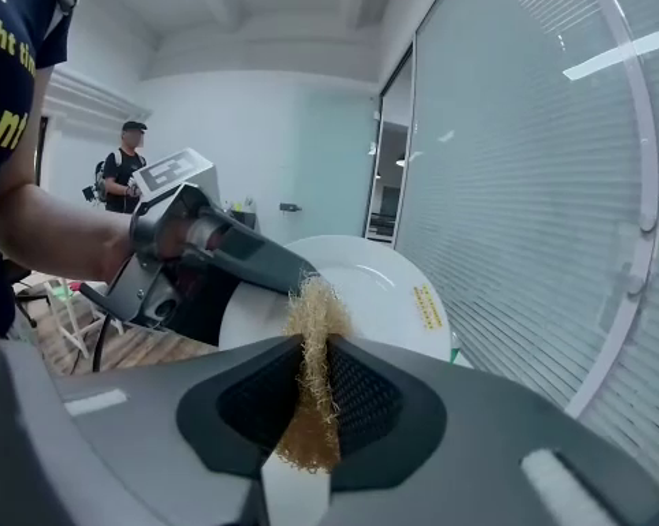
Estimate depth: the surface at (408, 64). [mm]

1132

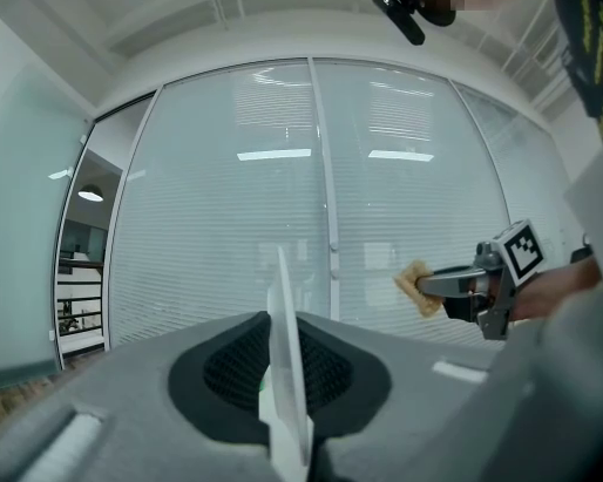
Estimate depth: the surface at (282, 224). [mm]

677

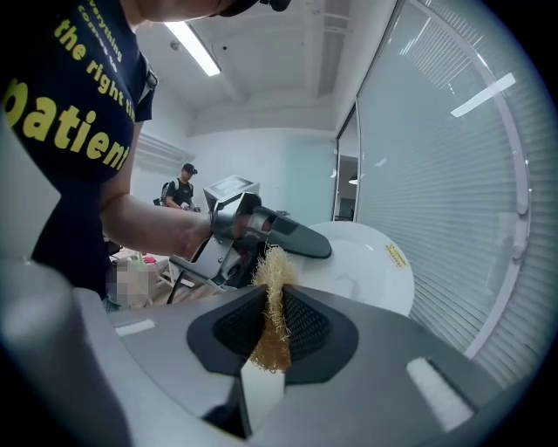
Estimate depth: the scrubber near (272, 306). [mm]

93

